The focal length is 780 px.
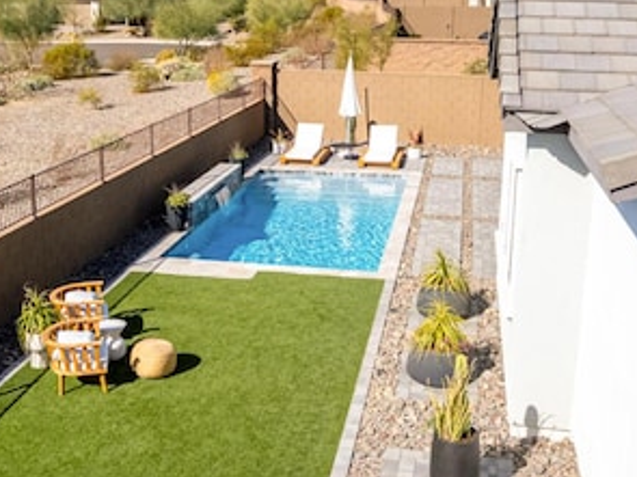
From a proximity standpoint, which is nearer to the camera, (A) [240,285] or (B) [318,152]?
(A) [240,285]

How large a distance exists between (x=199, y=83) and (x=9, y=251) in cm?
2442

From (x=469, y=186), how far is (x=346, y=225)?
3878mm

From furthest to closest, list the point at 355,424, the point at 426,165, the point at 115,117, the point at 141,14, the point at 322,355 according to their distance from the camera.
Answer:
1. the point at 141,14
2. the point at 115,117
3. the point at 426,165
4. the point at 322,355
5. the point at 355,424

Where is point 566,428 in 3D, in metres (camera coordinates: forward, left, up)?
(9.37, -2.88, -2.21)

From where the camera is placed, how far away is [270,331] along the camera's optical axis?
12.4 meters

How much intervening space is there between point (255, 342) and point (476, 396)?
345 cm

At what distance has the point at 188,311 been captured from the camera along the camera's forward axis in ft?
43.1

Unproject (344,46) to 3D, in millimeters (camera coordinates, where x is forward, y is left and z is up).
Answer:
(32227, -1042, 7947)

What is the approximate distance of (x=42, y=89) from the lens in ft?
112

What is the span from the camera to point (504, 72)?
8.82 metres

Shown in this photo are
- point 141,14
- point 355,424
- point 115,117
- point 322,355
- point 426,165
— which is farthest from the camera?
point 141,14

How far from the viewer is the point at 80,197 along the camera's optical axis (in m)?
14.6

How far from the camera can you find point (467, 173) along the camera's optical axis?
22294mm

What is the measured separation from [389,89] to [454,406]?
19097 mm

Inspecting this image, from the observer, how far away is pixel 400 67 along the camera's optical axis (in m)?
40.8

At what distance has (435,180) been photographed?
71.0 feet

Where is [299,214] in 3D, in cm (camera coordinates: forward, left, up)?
(2022, 52, 62)

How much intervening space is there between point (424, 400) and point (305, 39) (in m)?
37.0

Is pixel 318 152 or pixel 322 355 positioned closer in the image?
pixel 322 355

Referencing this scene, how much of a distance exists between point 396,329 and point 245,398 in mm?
3105

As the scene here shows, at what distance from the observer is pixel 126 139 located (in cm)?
1831

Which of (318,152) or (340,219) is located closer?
(340,219)
